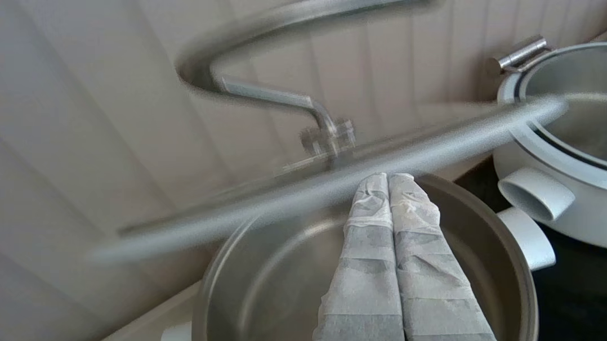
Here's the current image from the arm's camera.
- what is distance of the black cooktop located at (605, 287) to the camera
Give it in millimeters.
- 429 mm.
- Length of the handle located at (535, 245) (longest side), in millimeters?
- 70 mm.
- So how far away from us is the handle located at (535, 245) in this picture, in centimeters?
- 37.4 cm.
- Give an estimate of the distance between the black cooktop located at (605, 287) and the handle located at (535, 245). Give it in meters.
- 0.137 m.
